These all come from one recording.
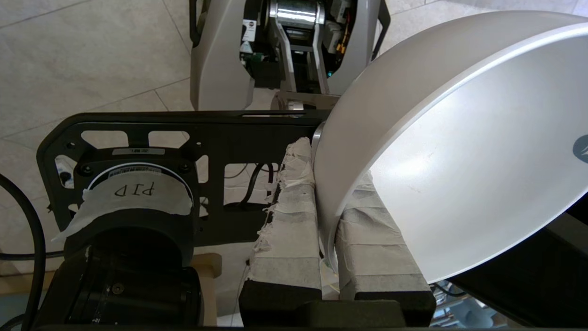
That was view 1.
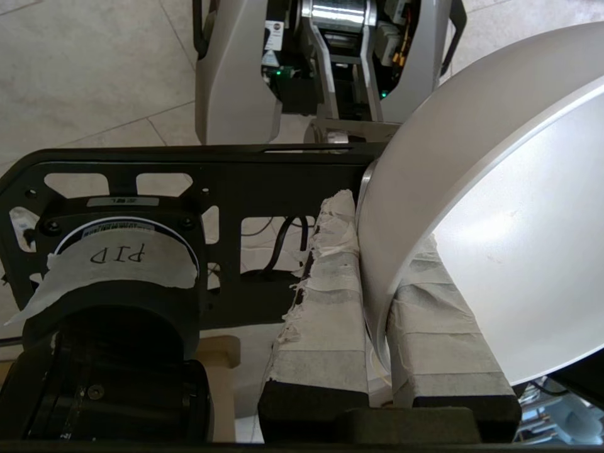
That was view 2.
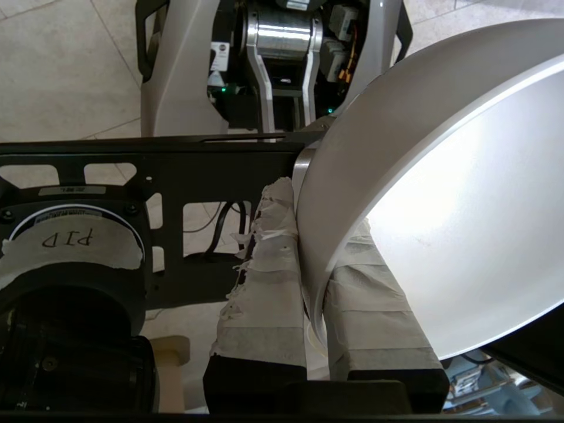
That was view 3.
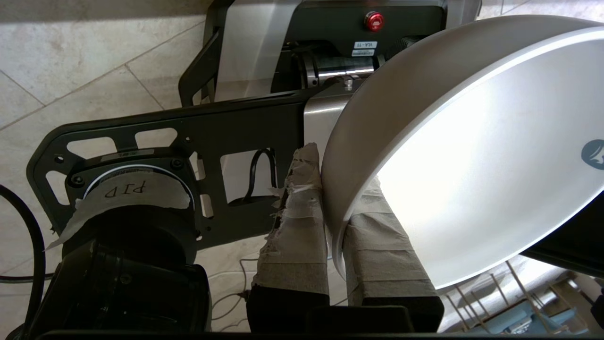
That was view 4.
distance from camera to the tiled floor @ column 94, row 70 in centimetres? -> 58.9 cm
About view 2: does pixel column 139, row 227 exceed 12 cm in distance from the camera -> Yep
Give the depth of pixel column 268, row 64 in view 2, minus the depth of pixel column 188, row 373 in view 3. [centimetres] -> -130.7 cm
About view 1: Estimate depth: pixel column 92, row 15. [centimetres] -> 91.5 cm
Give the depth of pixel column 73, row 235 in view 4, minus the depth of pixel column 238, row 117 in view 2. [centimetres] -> -74.7 cm
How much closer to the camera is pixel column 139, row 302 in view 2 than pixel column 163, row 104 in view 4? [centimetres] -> 47.9 cm
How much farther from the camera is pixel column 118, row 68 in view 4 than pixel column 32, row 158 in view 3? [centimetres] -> 35.5 cm
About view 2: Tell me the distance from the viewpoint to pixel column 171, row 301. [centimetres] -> 22.5 cm
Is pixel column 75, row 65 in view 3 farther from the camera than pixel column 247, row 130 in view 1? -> Yep
